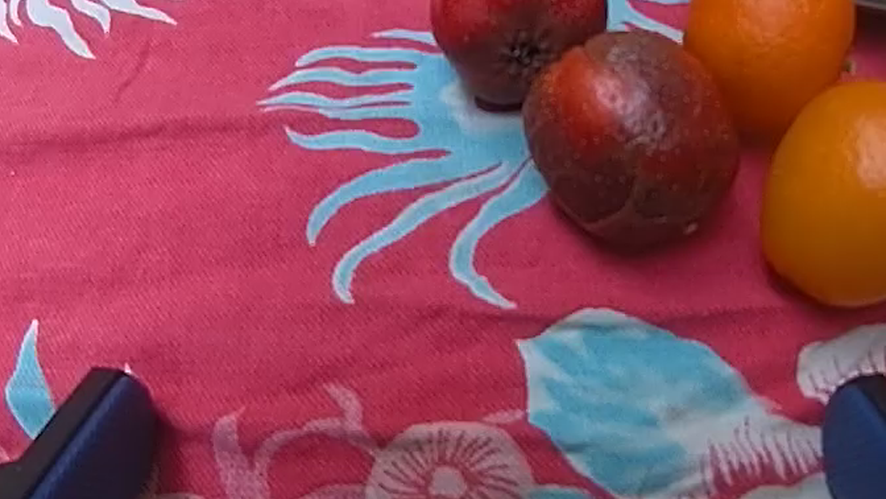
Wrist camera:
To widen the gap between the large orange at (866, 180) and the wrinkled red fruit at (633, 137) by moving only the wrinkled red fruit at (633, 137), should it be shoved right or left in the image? left
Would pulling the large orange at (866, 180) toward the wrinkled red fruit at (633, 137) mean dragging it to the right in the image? no
